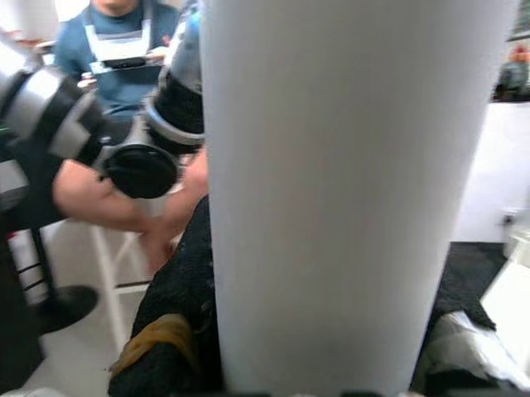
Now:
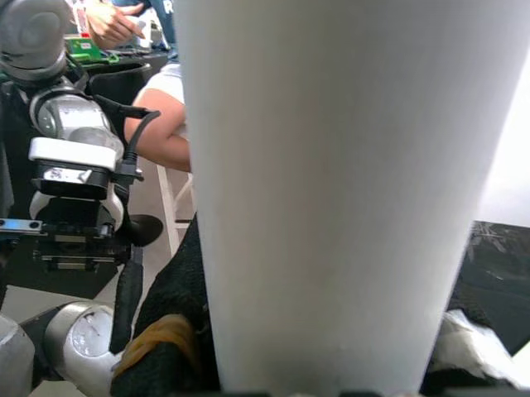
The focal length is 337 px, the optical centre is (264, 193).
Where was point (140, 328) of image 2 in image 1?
on the gripper
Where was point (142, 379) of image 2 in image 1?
on the gripper
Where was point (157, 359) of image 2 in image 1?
on the gripper
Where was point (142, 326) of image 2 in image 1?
on the gripper
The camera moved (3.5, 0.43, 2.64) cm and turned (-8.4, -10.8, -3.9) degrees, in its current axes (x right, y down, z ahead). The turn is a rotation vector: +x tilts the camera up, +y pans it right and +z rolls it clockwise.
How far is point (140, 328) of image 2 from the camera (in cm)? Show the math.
In image 1: it moves with the camera, so can't triangulate
Depth: about 7.3 cm
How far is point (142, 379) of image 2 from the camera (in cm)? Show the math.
In image 1: it moves with the camera, so can't triangulate
Depth: about 6.3 cm
